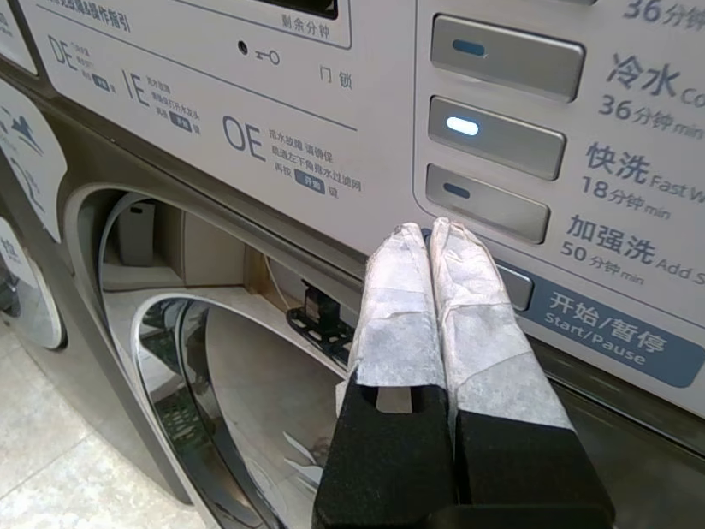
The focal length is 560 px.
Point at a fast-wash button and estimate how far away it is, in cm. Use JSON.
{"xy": [472, 198], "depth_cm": 11.9}
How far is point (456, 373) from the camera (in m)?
0.085
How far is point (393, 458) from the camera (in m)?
0.071
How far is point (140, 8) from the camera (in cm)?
15.7
